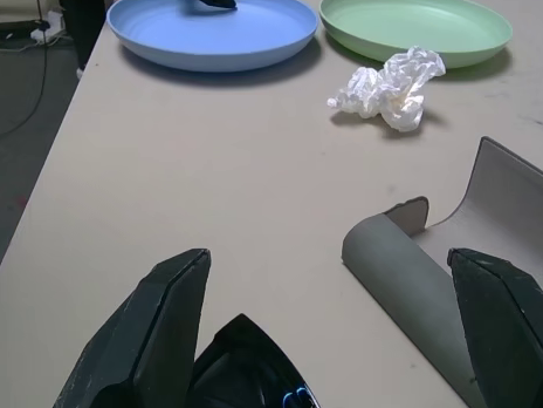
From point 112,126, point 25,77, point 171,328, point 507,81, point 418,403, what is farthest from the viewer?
point 25,77

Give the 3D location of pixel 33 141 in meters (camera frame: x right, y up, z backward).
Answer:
(-0.912, 0.240, -1.787)

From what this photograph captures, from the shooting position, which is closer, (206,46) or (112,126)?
(112,126)

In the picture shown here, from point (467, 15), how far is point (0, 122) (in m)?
1.90

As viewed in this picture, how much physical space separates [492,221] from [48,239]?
9.05 inches

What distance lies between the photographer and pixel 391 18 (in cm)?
50.3

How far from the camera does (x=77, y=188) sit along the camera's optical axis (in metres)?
0.26

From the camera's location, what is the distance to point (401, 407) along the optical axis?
17.3 cm

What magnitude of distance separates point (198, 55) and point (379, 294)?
0.24 m

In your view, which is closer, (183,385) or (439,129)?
(183,385)

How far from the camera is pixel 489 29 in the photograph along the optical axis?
1.563ft

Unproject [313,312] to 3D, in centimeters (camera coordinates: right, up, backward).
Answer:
(1.9, -4.9, -20.6)

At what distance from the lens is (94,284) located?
0.691ft

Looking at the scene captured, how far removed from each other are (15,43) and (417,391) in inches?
110.08

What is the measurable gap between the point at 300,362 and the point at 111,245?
110 millimetres

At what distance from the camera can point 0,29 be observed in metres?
2.38

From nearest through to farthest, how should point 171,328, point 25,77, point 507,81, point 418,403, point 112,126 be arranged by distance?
1. point 171,328
2. point 418,403
3. point 112,126
4. point 507,81
5. point 25,77

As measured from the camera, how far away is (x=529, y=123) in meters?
0.35

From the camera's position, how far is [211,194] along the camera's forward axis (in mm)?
266

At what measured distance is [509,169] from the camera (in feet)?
0.74

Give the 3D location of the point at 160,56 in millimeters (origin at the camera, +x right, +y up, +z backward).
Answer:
(-88, 116, -371)

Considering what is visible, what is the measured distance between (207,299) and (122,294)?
0.04m

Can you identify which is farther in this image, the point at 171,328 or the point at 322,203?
the point at 322,203
